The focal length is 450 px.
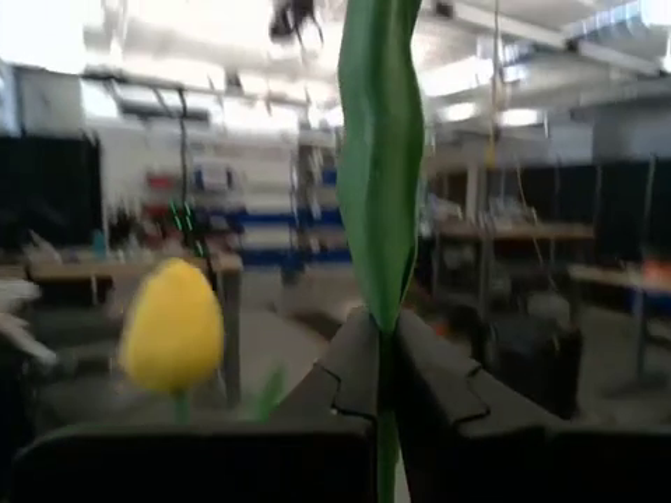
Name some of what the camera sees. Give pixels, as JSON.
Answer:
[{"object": "green stem", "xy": [378, 154]}]

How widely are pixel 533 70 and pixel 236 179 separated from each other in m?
3.058

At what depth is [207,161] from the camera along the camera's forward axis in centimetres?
449.5

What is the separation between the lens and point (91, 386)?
2580 mm

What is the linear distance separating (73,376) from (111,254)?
2.488ft

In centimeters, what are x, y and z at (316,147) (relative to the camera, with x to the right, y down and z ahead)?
(-19.3, -109.3, 477.7)

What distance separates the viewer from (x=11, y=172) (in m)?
2.573

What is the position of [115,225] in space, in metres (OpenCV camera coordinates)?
(-1.430, -0.168, 2.982)

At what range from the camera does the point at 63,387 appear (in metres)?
2.520

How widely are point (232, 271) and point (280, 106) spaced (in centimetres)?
267.5

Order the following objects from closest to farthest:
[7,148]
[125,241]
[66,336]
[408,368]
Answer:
[408,368]
[66,336]
[7,148]
[125,241]

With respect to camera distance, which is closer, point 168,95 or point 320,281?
point 168,95

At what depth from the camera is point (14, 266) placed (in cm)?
225.3

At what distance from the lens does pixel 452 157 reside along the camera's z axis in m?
4.483

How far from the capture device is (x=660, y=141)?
3975mm

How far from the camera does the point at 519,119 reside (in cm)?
432.8

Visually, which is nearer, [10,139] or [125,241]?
[10,139]

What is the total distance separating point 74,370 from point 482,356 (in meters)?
2.393
